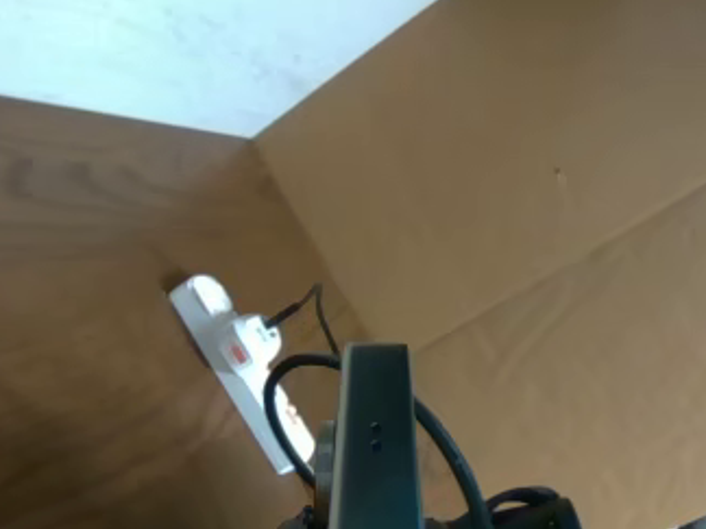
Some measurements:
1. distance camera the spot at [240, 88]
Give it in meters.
Looks like 0.931 meters.
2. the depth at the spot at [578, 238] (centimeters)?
97.5 centimeters.
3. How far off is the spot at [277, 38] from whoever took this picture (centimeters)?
Looks like 85.3 centimeters.
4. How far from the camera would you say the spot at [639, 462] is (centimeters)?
Depth: 97.4 centimeters.
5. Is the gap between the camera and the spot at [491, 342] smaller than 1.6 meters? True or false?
true
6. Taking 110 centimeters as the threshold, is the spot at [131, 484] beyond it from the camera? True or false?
false
